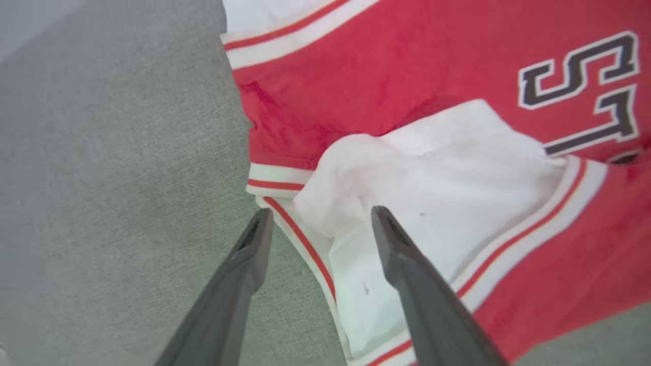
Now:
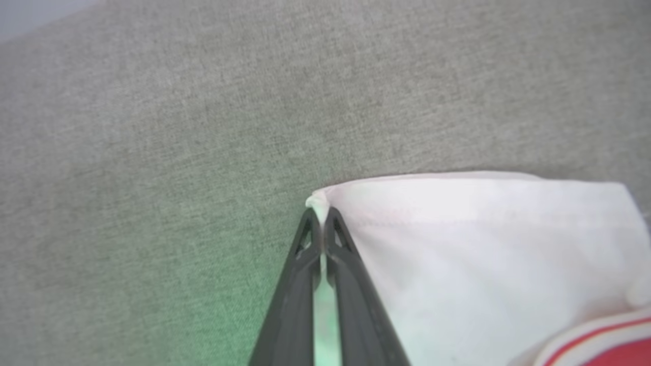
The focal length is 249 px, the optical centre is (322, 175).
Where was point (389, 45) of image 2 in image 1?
out of view
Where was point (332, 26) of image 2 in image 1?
out of view
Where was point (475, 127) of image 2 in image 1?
out of view
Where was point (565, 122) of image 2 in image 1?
out of view
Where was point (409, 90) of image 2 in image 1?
out of view
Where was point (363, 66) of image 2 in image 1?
out of view
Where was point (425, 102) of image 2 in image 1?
out of view
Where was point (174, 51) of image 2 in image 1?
out of view
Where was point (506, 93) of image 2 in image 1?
out of view
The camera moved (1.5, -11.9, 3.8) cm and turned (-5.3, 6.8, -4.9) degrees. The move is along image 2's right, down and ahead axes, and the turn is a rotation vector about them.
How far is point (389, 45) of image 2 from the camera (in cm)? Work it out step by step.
Match in image 1: out of view, so can't triangulate
Depth by eye ≈ 11.5 cm
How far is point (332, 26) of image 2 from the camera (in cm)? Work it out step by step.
Match in image 1: out of view, so can't triangulate
Depth by eye ≈ 11.5 cm
